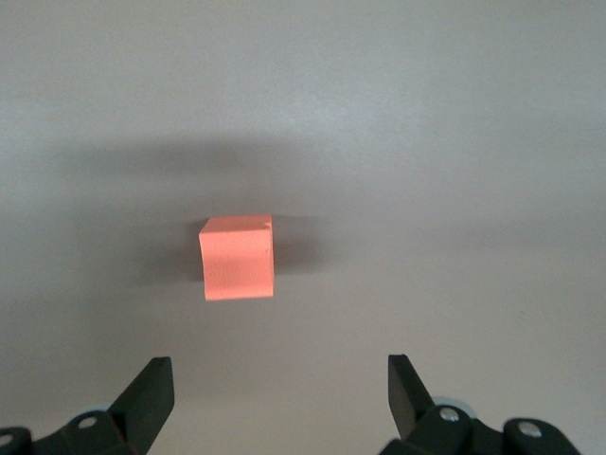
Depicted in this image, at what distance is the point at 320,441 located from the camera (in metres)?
0.43

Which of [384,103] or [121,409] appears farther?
[384,103]

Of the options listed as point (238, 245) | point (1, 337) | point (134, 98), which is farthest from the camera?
point (1, 337)

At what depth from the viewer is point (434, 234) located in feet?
1.25

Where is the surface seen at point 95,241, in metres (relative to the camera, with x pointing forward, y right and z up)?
(0.354, -0.205, -0.012)

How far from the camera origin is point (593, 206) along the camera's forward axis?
0.39 m

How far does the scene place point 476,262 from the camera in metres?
0.39

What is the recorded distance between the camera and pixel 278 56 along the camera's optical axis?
32.8cm

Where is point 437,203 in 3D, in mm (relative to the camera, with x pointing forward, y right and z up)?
(371, 135, 26)

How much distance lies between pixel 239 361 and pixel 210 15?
339 mm

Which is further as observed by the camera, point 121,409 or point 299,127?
point 299,127

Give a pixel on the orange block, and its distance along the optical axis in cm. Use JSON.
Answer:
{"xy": [238, 257], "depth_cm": 30.4}

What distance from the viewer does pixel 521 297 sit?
0.41m

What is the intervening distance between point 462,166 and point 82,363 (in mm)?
443

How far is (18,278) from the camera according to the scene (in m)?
0.36

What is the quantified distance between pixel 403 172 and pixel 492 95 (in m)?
0.11

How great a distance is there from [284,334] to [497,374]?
10.14 inches

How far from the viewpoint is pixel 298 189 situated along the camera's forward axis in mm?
357
